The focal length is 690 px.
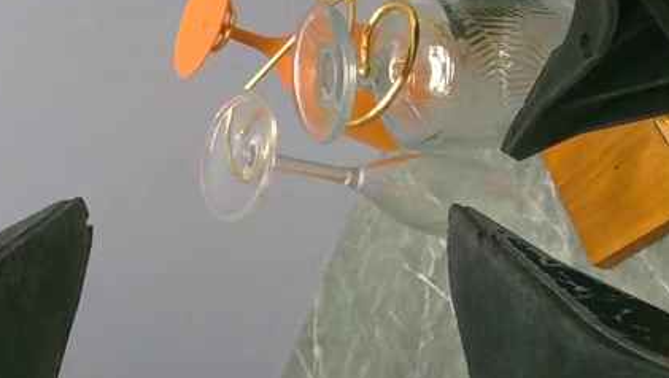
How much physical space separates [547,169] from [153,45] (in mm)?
383

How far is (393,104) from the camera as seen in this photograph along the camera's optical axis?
274 millimetres

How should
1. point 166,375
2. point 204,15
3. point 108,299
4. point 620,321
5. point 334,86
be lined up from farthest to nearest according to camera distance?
point 166,375 > point 108,299 > point 204,15 > point 334,86 > point 620,321

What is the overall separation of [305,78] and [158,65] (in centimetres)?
42.1

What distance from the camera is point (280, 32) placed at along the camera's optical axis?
707 millimetres

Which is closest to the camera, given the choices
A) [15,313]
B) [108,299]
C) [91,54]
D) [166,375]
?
[15,313]

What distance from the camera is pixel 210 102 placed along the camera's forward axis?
0.70 m

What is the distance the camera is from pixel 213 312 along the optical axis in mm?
783

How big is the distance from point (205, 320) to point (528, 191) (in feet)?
1.26

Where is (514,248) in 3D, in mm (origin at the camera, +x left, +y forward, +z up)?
(-29, 115, -10)

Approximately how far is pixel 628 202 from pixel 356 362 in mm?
343

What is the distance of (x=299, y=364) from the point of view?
826mm

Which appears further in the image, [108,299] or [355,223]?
[355,223]

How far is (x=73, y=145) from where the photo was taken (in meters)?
0.65

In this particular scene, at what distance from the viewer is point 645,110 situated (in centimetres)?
26.8

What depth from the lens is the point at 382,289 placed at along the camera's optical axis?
74.3 cm

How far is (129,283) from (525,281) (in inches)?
26.47

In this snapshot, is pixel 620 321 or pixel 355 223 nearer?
pixel 620 321

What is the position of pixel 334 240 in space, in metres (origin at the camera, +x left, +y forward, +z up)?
(0.002, 0.827, -0.060)

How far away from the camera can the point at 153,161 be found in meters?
0.69

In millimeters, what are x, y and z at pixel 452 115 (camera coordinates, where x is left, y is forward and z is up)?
(-46, 276, 30)

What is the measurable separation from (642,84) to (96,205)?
0.55 metres

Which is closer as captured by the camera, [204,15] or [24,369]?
[24,369]
